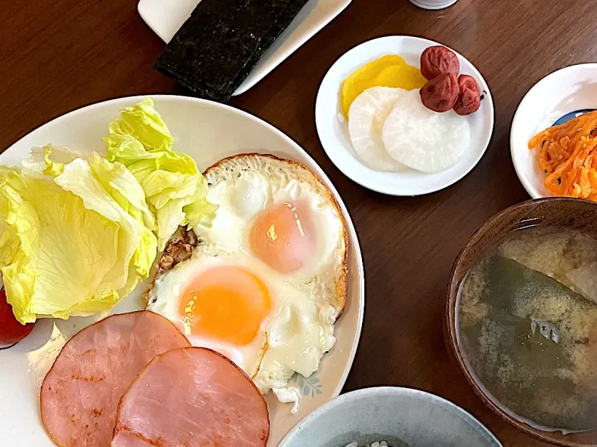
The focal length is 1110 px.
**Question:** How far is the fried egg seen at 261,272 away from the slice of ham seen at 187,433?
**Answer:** about 9.7 centimetres

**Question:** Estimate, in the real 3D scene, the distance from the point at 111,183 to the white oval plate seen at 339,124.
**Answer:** about 13.3 centimetres

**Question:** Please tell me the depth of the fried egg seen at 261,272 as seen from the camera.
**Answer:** about 61.2 centimetres

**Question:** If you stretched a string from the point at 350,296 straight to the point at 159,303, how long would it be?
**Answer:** about 10.4 centimetres

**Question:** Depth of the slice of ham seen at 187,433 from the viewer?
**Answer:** about 57.3 centimetres

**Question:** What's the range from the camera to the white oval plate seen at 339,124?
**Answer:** about 63.2 centimetres

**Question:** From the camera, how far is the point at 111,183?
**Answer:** about 58.8 centimetres

